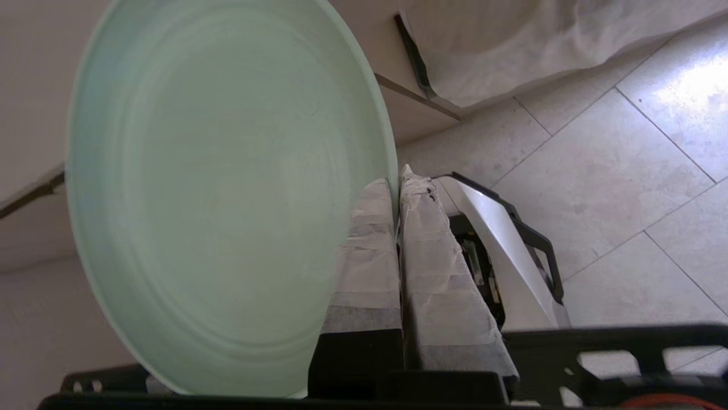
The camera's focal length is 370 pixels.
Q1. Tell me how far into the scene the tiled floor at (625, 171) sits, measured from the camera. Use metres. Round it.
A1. Looks like 0.93 metres.

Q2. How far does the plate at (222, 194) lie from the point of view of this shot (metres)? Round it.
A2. It's roughly 0.21 metres from the lens.

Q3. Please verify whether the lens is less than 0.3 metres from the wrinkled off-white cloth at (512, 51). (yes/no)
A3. no

